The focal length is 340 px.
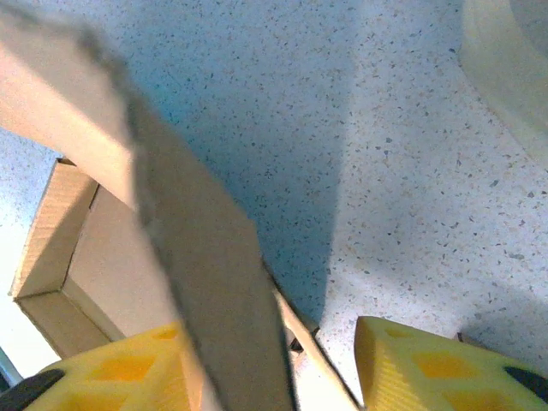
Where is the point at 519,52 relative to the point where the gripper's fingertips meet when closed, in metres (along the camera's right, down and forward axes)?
(0.096, -0.097, 0.039)

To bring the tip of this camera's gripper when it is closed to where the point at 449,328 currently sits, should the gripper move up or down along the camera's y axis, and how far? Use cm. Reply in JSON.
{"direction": "down", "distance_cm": 4.4}

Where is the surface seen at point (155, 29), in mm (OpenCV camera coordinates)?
(-121, -181, 336)

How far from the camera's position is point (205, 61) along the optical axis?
30.8cm

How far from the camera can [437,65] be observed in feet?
0.74

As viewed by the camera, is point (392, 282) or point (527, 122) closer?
point (527, 122)

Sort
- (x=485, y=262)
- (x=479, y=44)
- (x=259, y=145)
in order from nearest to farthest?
(x=479, y=44) < (x=485, y=262) < (x=259, y=145)

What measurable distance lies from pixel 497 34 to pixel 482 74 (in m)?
0.05

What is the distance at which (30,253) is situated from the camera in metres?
0.34

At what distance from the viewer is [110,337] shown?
0.35 m

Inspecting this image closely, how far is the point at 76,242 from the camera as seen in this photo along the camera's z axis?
0.38 meters

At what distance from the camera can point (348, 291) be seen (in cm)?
24.7

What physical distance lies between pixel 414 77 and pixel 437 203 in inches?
3.49

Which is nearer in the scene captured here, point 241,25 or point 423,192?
point 423,192

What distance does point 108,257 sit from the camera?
0.36 metres

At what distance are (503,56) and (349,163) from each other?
0.383 feet

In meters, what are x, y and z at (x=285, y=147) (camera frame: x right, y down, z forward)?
(0.008, -0.050, 0.272)

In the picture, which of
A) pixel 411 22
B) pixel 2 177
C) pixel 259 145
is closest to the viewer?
pixel 411 22

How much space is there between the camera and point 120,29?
1.174ft

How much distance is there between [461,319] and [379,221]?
8.2cm

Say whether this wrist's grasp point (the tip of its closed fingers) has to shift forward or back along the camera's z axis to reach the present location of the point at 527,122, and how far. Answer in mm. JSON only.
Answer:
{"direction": "forward", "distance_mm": 78}

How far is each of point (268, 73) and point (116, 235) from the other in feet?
0.75

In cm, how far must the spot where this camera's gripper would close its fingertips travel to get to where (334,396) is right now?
19.5

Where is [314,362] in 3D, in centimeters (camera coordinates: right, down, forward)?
(3.0, 11.7, 25.4)

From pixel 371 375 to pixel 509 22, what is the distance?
13.7cm

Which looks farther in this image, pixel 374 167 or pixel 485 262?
pixel 374 167

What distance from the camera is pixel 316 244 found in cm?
25.9
